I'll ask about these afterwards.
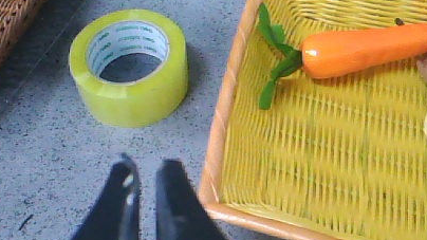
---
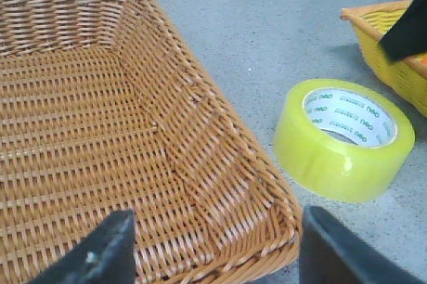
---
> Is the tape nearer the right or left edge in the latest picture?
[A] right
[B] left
A
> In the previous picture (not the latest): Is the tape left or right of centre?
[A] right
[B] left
B
